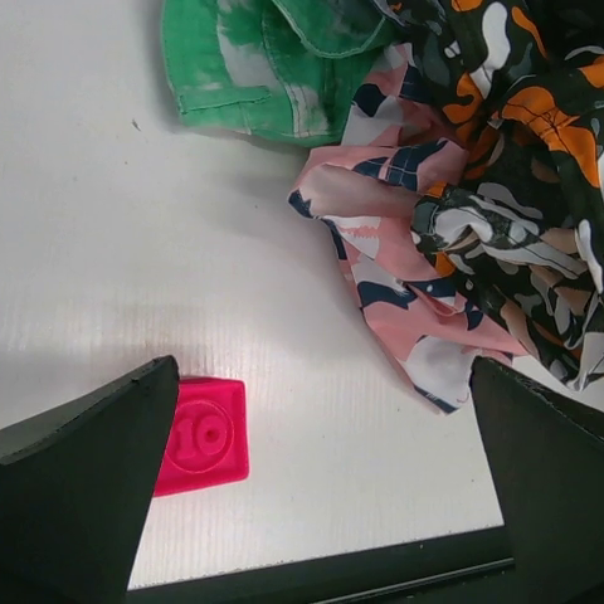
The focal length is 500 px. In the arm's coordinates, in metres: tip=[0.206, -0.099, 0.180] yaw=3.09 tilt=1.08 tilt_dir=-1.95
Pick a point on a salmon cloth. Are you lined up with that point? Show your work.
Salmon cloth: pixel (389, 252)
Where the gripper would land, going straight down: (176, 362)
Error right in the image ≈ 0.101 m
Error up in the image ≈ 0.064 m
Image right, in the arm's axes = (cos(yaw), sin(yaw)) = (cos(3.09), sin(3.09)) = (-0.999, 0.052)
Image up, in the arm's axes = (-sin(yaw), cos(yaw)) = (-0.052, -0.999)
Move = error right · image right + error up · image up = 0.101 · (-0.999, 0.052) + 0.064 · (-0.052, -0.999) = (-0.104, -0.059) m
Goal = tip + move = (0.206, -0.099) + (-0.104, -0.059) = (0.102, -0.158) m
Distance to move = √((-0.104)² + (-0.059)²) = 0.120 m
Lined up (within 0.02 m)? 0.120 ≥ 0.02, so no
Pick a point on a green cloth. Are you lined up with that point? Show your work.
Green cloth: pixel (257, 63)
Where the gripper would land, going straight down: (176, 362)
Error right in the image ≈ 0.034 m
Error up in the image ≈ 0.186 m
Image right, in the arm's axes = (cos(yaw), sin(yaw)) = (cos(3.09), sin(3.09)) = (-0.999, 0.052)
Image up, in the arm's axes = (-sin(yaw), cos(yaw)) = (-0.052, -0.999)
Move = error right · image right + error up · image up = 0.034 · (-0.999, 0.052) + 0.186 · (-0.052, -0.999) = (-0.044, -0.184) m
Goal = tip + move = (0.206, -0.099) + (-0.044, -0.184) = (0.162, -0.283) m
Distance to move = √((-0.044)² + (-0.184)²) = 0.189 m
Lined up (within 0.02 m)? 0.189 ≥ 0.02, so no
